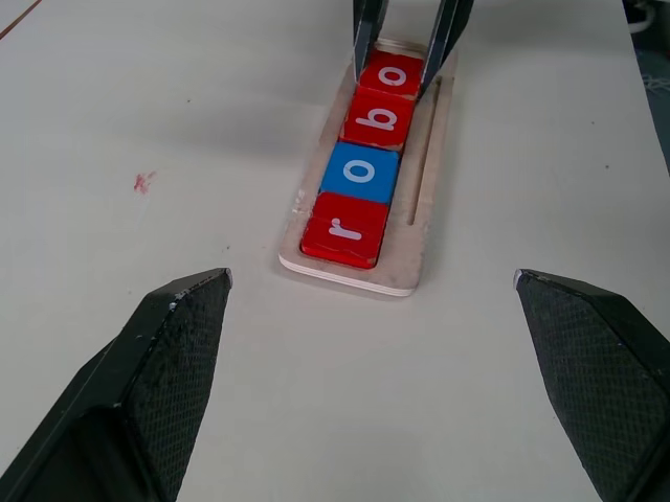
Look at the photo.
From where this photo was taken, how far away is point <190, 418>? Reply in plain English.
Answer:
Estimated at 7.5cm.
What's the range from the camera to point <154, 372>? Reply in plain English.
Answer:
Approximately 6.4cm.
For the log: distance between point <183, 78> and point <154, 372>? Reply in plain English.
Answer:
Somewhere around 20.2cm.
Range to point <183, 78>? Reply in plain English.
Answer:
22.2cm, roughly.
